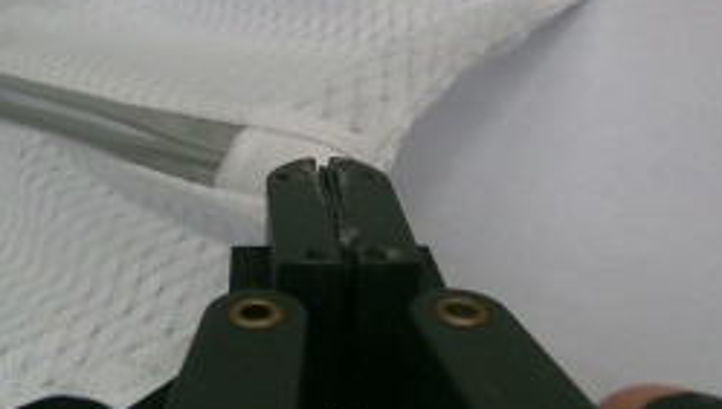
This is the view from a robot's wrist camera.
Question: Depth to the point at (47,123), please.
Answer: Roughly 21cm.

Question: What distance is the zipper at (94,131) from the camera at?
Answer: Roughly 20cm.

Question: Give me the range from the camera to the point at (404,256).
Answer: Roughly 8cm.

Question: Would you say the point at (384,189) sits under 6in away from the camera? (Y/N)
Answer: Y.

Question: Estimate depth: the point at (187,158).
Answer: Roughly 20cm.

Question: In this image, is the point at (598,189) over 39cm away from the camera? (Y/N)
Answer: N.

